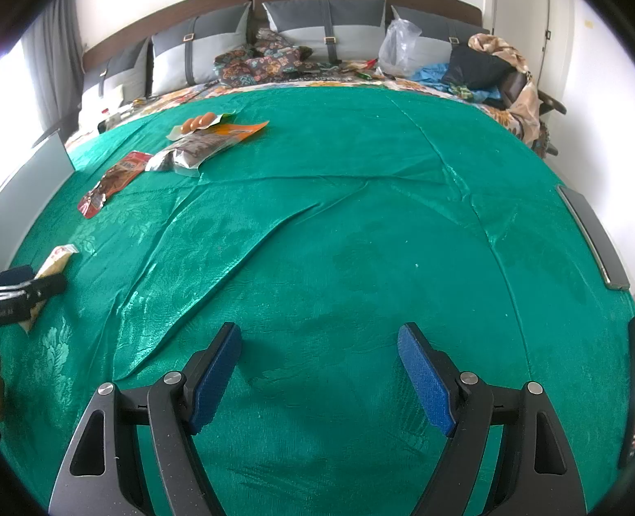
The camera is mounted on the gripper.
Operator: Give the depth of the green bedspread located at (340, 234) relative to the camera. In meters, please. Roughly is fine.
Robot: 0.16 meters
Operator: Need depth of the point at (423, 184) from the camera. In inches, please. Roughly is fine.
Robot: 8 inches
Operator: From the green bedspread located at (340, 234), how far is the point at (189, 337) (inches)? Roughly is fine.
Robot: 4 inches
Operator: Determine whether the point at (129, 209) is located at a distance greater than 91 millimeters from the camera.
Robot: yes
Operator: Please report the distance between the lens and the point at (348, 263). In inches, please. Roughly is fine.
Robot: 6 inches
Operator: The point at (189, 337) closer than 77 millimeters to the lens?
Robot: no
